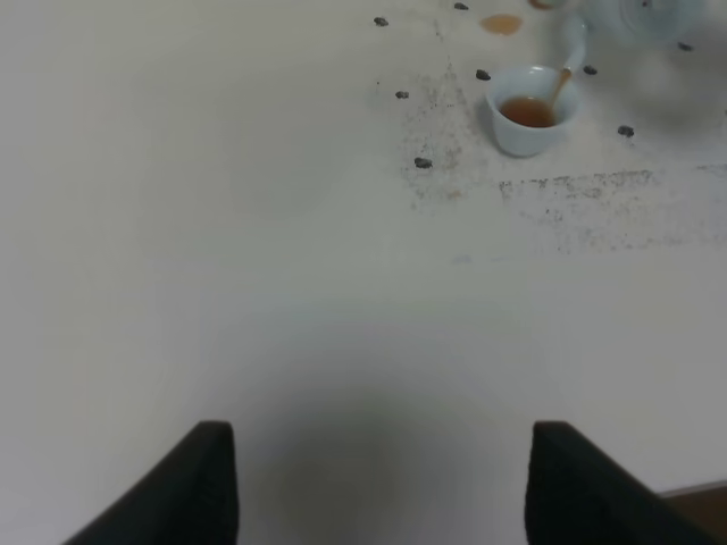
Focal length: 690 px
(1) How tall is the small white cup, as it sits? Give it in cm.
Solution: about 4.0 centimetres
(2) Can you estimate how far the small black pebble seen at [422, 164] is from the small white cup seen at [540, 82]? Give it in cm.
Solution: about 8.9 centimetres
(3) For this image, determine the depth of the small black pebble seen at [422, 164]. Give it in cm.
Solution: about 44.3 centimetres
